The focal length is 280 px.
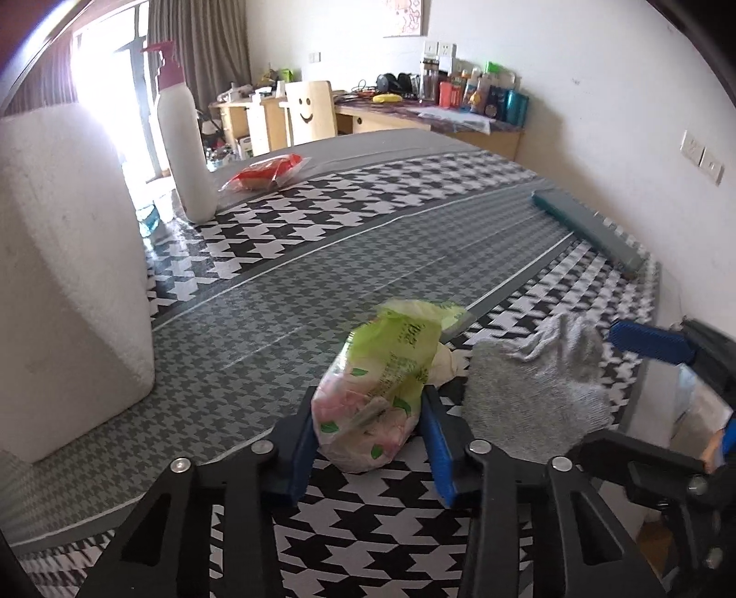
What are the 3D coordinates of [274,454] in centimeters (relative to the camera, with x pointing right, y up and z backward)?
(-2.8, -3.9, -7.2)

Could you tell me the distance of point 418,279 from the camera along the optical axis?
0.592ft

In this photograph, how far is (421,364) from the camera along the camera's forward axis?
4.34 inches

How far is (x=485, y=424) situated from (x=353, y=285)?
0.111 meters

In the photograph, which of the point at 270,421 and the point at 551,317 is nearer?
the point at 270,421

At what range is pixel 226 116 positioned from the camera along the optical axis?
1738 mm

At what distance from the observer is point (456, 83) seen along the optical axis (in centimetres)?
78.5

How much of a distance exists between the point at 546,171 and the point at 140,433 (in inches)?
48.84

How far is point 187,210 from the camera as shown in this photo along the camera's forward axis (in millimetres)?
215

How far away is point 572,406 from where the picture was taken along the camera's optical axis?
11.2cm

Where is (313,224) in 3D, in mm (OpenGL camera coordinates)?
(-47, 80, -222)

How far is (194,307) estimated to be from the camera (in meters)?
0.162

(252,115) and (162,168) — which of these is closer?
(252,115)

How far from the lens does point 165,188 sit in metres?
2.148

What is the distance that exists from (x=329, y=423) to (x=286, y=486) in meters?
0.030

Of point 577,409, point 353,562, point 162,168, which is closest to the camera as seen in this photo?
point 353,562

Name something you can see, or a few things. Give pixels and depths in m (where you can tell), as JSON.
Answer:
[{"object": "houndstooth table", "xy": [368, 239], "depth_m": 0.207}, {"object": "red snack packet", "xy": [267, 170], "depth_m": 0.258}, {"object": "big white foam block", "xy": [60, 267]}, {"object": "white pump bottle", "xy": [184, 147], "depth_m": 0.171}]

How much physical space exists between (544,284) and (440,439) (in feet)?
0.535
